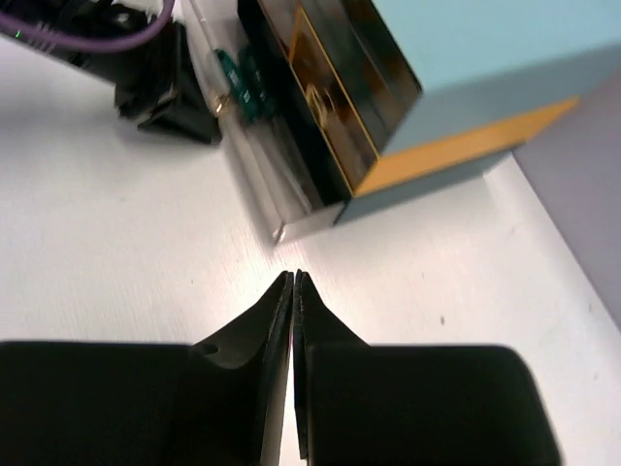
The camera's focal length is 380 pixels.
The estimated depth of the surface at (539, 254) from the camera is 0.485 meters.
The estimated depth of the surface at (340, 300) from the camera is 0.415 meters.
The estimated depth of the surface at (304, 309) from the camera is 0.103 meters.
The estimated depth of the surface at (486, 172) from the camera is 0.500 meters.
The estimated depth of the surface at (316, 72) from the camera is 0.345 meters.
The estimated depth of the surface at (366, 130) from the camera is 0.298 meters.
